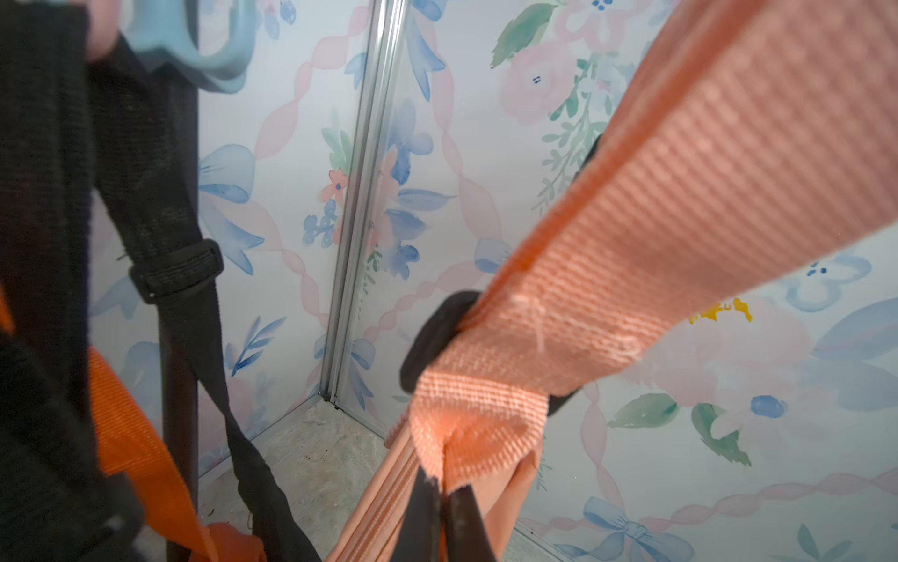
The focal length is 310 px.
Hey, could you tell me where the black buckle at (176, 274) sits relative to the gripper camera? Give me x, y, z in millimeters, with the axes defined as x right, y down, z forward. (-108, -5, 128)
